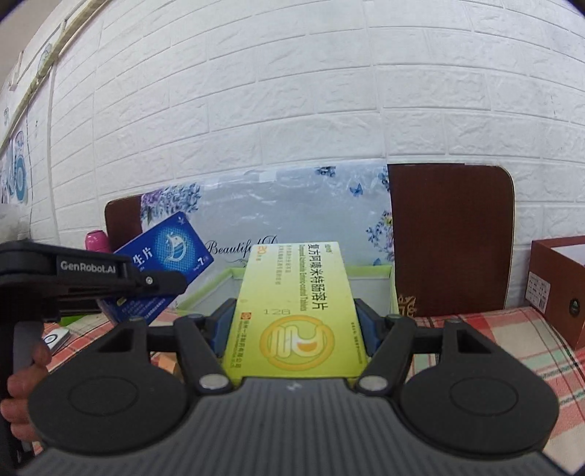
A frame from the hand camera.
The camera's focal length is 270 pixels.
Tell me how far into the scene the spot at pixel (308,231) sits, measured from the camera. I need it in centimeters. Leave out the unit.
42.9
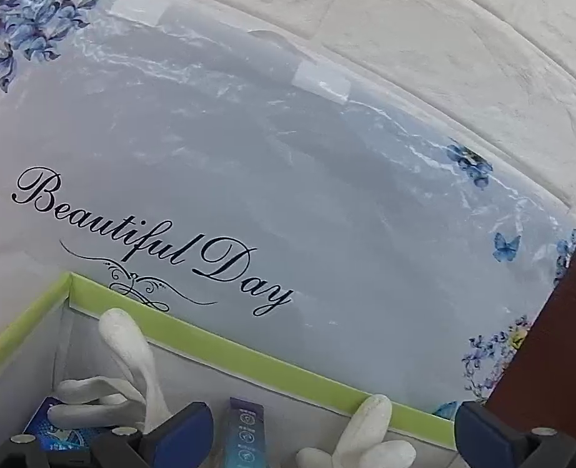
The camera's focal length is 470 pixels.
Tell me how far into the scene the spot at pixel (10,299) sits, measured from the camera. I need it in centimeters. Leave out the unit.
25.8
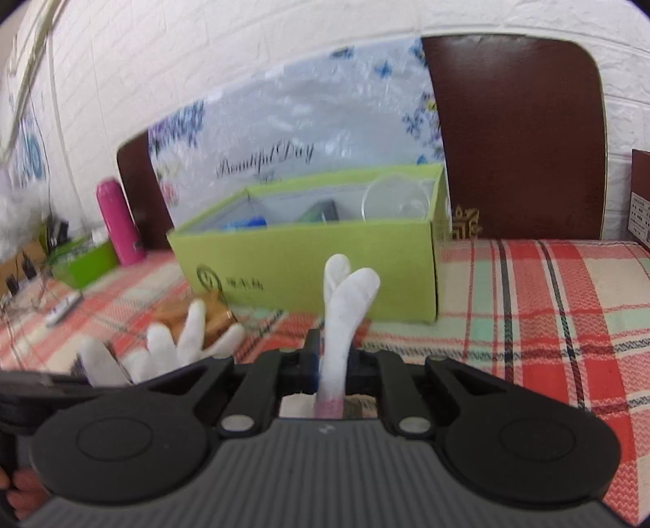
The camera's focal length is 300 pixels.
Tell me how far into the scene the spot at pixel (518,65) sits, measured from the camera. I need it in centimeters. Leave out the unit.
22.4
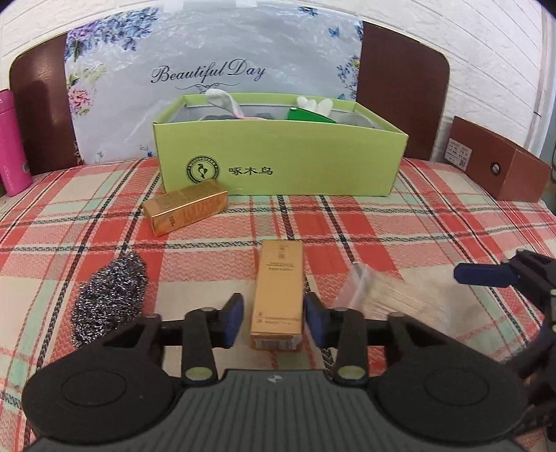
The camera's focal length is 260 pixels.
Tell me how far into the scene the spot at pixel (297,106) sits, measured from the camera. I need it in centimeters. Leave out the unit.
37.0
